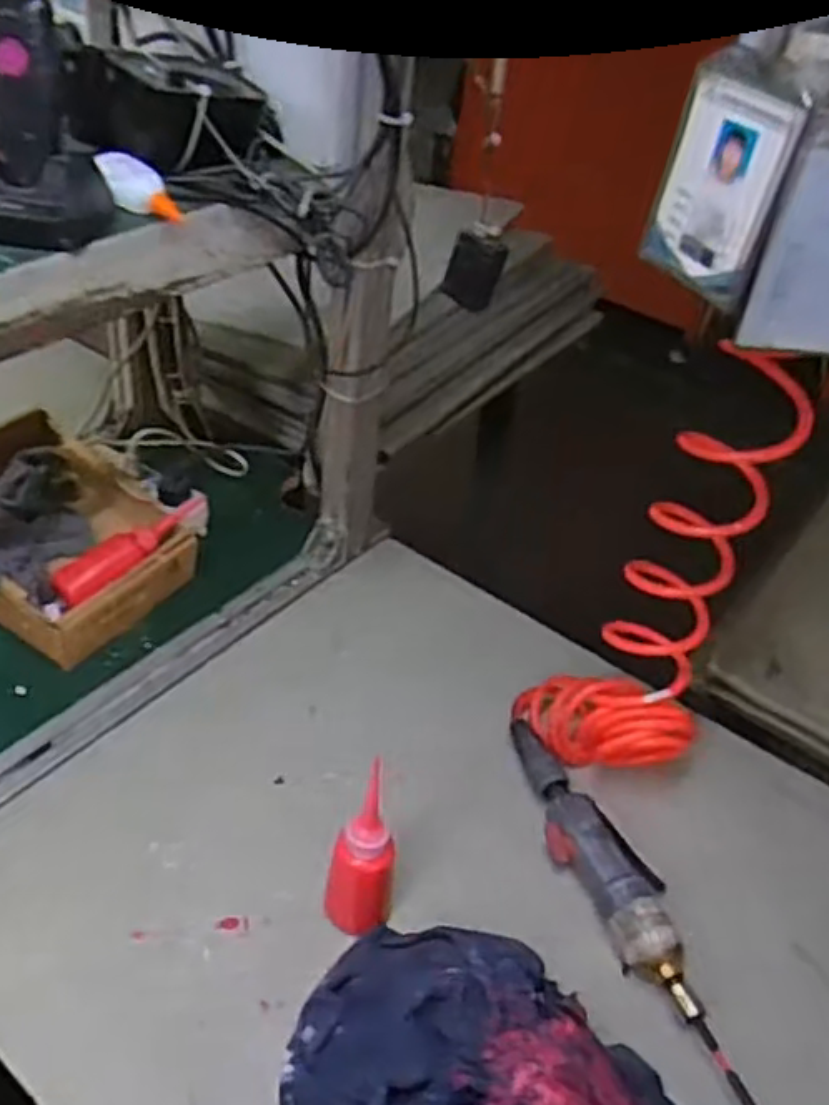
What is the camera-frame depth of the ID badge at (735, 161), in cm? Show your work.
Edge pixels: (779, 53), (692, 290)
True size parallel to the image plane: about 13.0 cm
Apparent size = sqrt((779 - 692)^2 + (290 - 53)^2) = 252 px
Focal length: about 960 px
Distance from the camera = focal length * true size / apparent size = 960 * 13.0 / 252 = 49.5 cm
